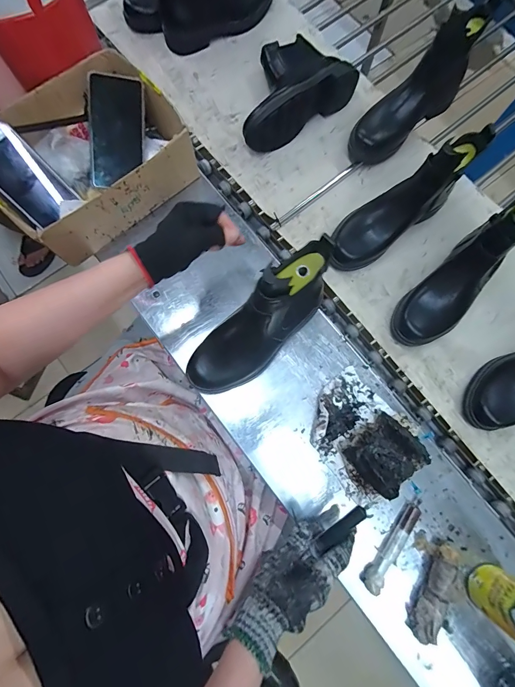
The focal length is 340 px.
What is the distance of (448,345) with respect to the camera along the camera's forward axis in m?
0.563

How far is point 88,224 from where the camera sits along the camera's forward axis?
0.490 m

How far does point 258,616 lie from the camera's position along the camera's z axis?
372 mm

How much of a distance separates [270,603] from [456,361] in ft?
1.458

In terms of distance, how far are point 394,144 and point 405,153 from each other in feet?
0.123

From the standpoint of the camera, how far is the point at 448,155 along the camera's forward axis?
45.2 cm

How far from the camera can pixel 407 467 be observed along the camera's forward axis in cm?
43.0

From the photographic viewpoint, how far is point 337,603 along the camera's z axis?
1.084 meters

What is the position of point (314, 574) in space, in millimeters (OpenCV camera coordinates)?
(65, 264, 388)

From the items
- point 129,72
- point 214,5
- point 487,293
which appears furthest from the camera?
point 214,5

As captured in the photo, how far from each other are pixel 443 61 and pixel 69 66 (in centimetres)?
57.1

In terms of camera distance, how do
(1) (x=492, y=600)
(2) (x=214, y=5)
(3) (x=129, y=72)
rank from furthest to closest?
(2) (x=214, y=5) → (3) (x=129, y=72) → (1) (x=492, y=600)

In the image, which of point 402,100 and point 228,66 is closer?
point 402,100

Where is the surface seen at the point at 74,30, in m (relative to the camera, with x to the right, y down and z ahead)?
(-0.253, -0.432, 0.470)

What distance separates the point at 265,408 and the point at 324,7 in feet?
2.731

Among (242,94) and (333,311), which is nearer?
(333,311)

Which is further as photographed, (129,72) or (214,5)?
(214,5)

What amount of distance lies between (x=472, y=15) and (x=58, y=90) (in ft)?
2.108

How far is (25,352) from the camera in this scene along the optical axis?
0.360 m

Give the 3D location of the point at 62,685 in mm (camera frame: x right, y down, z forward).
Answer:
(-93, 164, 163)

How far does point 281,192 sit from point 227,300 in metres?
0.241

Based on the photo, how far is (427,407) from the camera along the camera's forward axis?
0.546m

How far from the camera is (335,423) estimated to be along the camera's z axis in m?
0.504
